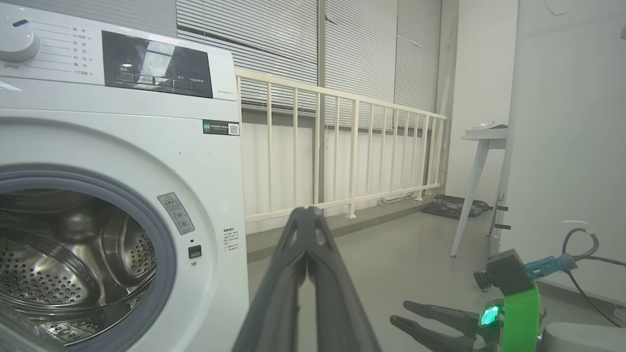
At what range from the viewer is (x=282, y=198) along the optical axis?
59.38 inches

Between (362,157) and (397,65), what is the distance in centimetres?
85.3

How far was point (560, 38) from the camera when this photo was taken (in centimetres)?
95.9

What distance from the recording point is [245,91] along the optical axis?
1.272 metres

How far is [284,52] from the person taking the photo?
137.6cm

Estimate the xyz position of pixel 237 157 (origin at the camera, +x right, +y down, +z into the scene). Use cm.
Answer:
(-13.6, -2.5, 45.4)

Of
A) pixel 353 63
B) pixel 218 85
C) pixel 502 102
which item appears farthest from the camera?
pixel 502 102

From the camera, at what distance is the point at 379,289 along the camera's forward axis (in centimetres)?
111.6

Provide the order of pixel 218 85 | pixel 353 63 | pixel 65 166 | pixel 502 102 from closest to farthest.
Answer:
1. pixel 65 166
2. pixel 218 85
3. pixel 353 63
4. pixel 502 102

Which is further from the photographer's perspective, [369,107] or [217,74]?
[369,107]

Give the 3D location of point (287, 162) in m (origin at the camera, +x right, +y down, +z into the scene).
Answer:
(-0.145, -0.049, 1.503)

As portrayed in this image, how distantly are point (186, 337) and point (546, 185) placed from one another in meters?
1.469

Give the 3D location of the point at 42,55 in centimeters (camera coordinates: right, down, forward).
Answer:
(-34.7, -15.0, 29.6)

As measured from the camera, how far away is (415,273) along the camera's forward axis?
1266mm

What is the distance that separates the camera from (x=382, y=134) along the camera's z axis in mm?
2064

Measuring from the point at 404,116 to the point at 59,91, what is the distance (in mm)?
2305

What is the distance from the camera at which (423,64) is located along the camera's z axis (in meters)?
2.287

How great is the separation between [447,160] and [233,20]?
2629mm

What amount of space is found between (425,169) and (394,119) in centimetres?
84.7

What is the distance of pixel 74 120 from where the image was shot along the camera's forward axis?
12.60 inches

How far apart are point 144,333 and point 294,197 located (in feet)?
3.810

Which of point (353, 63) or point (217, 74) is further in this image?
point (353, 63)

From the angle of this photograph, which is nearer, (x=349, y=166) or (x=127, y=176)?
(x=127, y=176)
